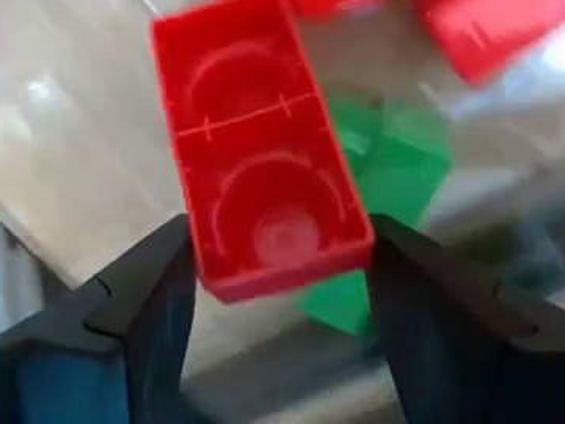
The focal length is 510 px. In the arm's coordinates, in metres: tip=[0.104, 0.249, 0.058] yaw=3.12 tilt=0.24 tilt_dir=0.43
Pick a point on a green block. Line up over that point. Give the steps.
Green block: pixel (394, 138)
Spot straight below the gripper: (283, 229)
Error right in the image: about 0.023 m
Error up in the image: about 0.009 m
Image right, in the arm's axes = (cos(yaw), sin(yaw)) = (cos(3.12), sin(3.12)) = (-1.000, 0.022)
Image up, in the arm's axes = (-sin(yaw), cos(yaw)) = (-0.022, -1.000)
Move = error right * image right + error up * image up = 0.023 * (-1.000, 0.022) + 0.009 * (-0.022, -1.000) = (-0.023, -0.008) m
Goal = tip + move = (0.104, 0.249) + (-0.023, -0.008) = (0.081, 0.241) m
Length of the move = sqrt((-0.023)^2 + (-0.008)^2) = 0.024 m
Lined up already (within 0.02 m)? 0.024 >= 0.02, so no
